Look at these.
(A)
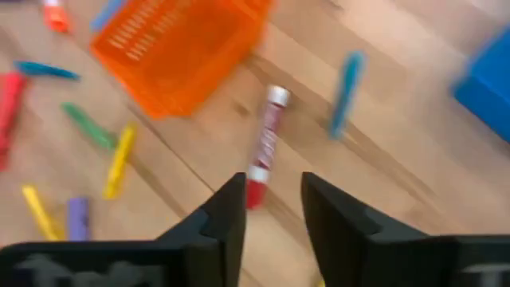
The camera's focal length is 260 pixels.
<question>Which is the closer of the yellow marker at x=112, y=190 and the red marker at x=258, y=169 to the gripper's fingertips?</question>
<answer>red marker</answer>
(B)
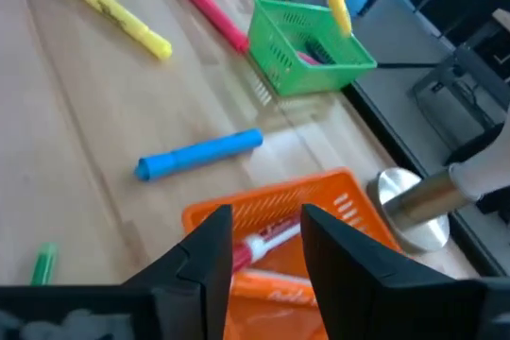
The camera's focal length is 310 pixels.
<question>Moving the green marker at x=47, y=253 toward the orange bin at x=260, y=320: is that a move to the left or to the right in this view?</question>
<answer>right</answer>
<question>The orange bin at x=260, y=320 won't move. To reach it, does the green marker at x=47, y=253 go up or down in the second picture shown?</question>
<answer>down</answer>
